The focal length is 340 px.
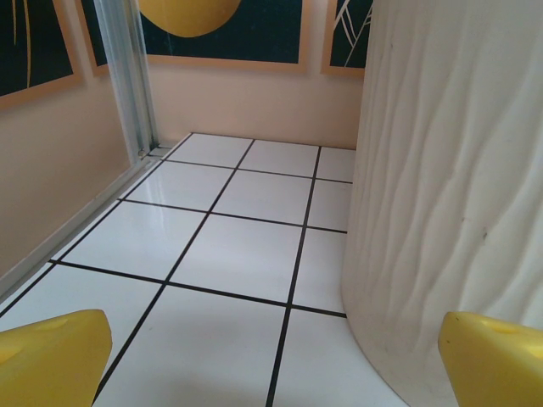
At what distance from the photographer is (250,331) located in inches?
9.08

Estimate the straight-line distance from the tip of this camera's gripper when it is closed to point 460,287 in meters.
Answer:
0.082

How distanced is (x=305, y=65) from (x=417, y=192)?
0.354 metres

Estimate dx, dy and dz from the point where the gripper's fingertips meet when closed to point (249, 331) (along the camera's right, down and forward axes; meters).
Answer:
(-0.016, 0.053, 0.137)

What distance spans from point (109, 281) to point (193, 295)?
0.229ft

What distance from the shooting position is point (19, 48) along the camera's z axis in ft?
1.046

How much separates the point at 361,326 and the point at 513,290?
119 mm

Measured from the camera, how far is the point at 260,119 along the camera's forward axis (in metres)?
0.497

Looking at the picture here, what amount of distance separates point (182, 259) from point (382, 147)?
19.7 cm

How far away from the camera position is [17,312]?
0.783ft

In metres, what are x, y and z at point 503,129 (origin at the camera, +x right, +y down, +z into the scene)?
(0.071, -0.023, 0.101)

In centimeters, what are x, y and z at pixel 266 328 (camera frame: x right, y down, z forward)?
(-0.2, 8.6, 23.3)

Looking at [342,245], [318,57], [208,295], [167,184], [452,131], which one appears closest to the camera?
[452,131]

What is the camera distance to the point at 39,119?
1.129 ft

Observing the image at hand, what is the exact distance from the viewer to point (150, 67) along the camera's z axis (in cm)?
48.1

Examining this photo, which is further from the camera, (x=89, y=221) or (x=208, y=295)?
(x=89, y=221)

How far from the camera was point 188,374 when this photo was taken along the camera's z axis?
0.670 feet

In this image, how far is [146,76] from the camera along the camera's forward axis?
0.483 metres

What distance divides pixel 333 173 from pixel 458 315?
34.8 centimetres

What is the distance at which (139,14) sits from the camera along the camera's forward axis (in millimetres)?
442

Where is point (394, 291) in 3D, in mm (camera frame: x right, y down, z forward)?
(64, 44, 171)

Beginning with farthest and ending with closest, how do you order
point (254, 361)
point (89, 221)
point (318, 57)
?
point (318, 57)
point (89, 221)
point (254, 361)

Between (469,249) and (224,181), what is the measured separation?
0.310 m

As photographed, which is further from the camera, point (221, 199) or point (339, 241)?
point (221, 199)

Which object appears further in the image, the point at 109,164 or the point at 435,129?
the point at 109,164

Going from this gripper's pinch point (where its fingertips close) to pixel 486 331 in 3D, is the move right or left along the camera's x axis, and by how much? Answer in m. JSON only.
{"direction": "right", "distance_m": 0.049}

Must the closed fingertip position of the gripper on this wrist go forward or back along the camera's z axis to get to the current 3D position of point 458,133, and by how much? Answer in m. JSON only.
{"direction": "forward", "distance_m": 0.021}
